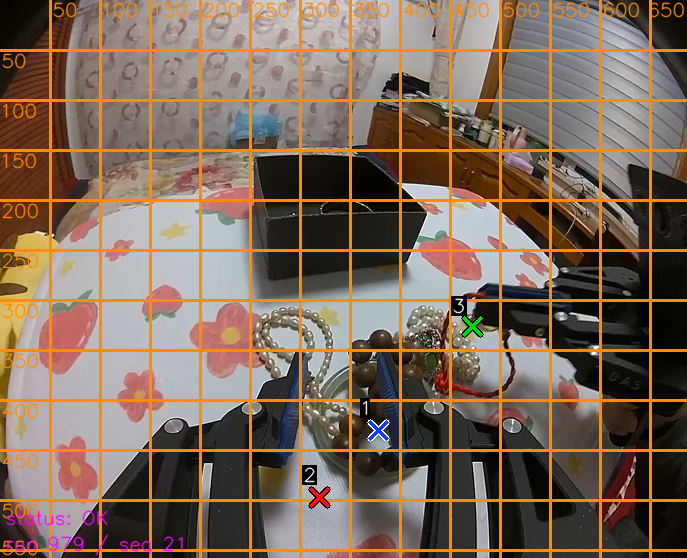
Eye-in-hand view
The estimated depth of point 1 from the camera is 5.3 inches.
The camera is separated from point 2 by 4.1 inches.
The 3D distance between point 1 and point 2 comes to 2.0 inches.
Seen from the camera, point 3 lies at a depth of 8.0 inches.
